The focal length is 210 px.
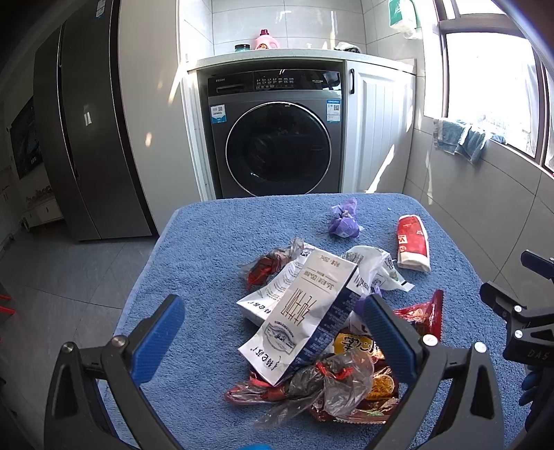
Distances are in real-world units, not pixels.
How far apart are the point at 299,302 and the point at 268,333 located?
44 millimetres

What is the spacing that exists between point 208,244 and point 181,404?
26.4 cm

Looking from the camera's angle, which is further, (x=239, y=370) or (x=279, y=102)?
(x=279, y=102)

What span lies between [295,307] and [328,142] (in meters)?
0.868

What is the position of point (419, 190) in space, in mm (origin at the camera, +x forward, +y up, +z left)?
(909, 227, -764)

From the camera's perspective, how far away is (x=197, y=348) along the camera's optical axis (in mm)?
208

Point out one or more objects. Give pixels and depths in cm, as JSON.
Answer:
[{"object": "milk carton", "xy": [301, 312], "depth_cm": 17.5}, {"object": "washer", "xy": [277, 134], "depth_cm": 85.6}]

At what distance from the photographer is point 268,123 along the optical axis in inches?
32.48

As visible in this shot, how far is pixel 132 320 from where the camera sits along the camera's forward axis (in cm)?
23.1

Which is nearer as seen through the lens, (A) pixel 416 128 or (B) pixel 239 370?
(B) pixel 239 370

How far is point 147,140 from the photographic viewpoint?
778mm

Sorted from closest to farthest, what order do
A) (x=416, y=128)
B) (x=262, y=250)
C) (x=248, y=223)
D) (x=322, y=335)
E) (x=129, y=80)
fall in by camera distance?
(x=322, y=335) < (x=262, y=250) < (x=248, y=223) < (x=129, y=80) < (x=416, y=128)

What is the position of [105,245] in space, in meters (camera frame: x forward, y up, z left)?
(1.200, -0.089, 1.240)

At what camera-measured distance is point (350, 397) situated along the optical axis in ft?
0.344

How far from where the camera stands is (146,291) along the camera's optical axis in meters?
0.276

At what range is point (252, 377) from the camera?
0.163 meters

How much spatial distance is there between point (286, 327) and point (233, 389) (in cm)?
7.8

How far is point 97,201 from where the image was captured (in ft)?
3.285
